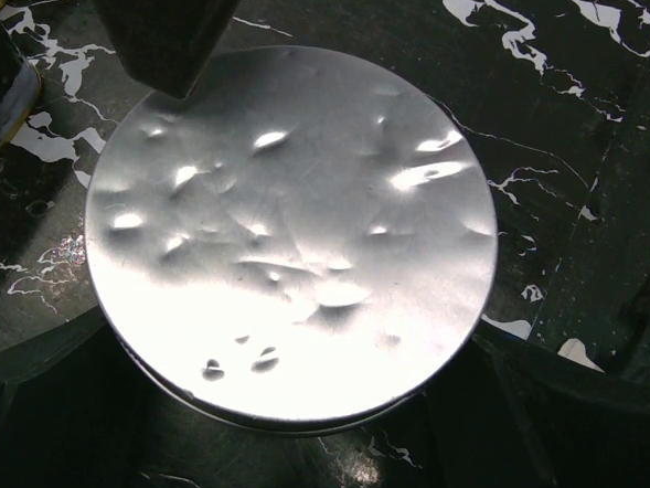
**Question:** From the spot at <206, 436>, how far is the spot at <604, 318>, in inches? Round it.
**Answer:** 5in

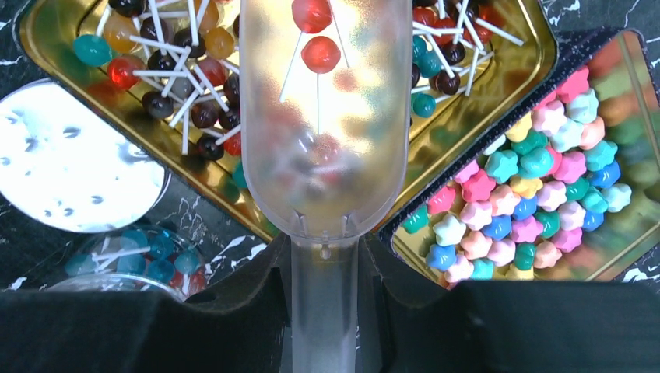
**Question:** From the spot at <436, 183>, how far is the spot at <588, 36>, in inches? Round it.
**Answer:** 4in

